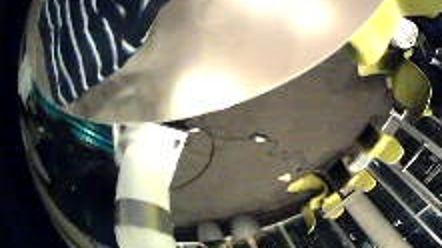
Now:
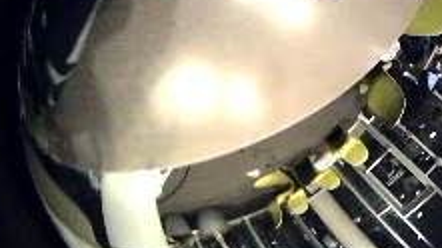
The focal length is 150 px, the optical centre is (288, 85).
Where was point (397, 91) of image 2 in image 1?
[421, 77]
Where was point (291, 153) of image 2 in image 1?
[322, 154]
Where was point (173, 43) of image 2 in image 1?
[171, 25]
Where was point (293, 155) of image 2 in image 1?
[325, 157]
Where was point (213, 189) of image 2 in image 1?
[245, 193]
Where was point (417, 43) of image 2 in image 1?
[435, 25]
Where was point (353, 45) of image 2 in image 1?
[311, 14]
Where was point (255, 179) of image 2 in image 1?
[287, 183]
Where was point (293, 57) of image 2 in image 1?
[250, 27]
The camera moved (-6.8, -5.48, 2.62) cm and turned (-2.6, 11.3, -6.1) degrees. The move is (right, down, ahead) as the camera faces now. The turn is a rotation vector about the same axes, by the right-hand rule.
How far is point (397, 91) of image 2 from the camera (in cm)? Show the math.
Same point in image 1: (421, 77)
Lens distortion: too large to triangulate
Depth by eye ≈ 105.8 cm
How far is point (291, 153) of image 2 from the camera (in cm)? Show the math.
Same point in image 1: (322, 154)
Lens distortion: too large to triangulate
Depth by eye ≈ 218.8 cm
